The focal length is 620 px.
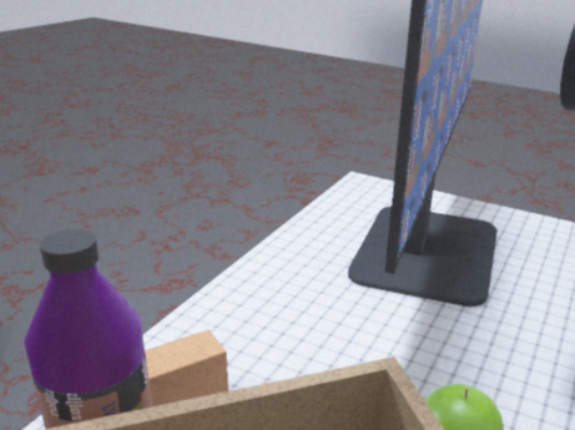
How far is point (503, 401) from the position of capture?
1.792ft

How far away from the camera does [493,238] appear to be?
81.1 cm

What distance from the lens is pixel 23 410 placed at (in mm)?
1510

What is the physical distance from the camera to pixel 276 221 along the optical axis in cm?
240.3

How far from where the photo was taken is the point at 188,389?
21.15 inches

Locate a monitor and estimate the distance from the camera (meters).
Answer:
(428, 82), 0.477 meters

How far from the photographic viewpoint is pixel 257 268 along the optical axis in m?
0.758
